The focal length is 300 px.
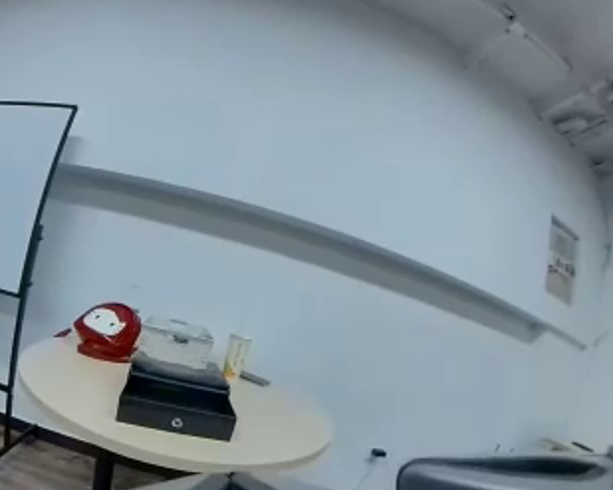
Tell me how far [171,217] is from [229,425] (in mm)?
1131

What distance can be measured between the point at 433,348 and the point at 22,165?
229.7 centimetres

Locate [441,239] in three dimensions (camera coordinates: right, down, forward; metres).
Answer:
(0.722, -0.050, 1.649)

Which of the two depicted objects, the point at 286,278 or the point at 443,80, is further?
the point at 443,80

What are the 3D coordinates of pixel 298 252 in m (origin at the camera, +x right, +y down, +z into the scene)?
(-0.038, 0.038, 1.530)

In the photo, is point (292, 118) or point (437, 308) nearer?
point (292, 118)

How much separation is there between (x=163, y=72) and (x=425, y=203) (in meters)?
1.485

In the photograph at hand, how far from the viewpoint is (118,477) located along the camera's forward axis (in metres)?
0.911

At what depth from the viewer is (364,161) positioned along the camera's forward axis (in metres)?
1.581

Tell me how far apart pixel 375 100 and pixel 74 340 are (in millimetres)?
1852

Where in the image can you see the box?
(177, 399)

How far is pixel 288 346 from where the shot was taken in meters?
1.430

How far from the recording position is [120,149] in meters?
1.232

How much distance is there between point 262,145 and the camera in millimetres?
1435

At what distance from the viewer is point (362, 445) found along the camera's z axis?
146.2 cm

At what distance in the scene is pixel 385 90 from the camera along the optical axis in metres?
1.722

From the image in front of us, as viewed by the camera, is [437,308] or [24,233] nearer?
[24,233]

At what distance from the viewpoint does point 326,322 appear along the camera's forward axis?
1511 millimetres
